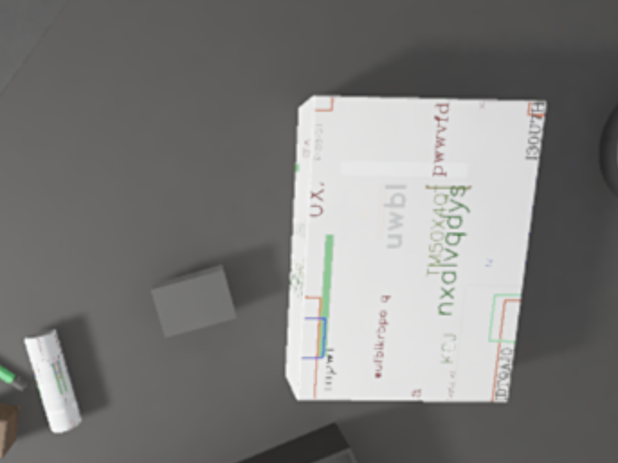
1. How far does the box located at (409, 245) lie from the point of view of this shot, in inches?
13.6 inches.
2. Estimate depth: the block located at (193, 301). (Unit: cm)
34.2 centimetres.
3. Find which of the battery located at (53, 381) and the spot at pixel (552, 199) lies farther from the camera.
The spot at pixel (552, 199).
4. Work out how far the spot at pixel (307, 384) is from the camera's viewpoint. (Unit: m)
0.339 metres.
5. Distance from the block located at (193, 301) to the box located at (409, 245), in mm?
142 millimetres.
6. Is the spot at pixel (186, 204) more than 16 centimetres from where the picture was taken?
Yes.
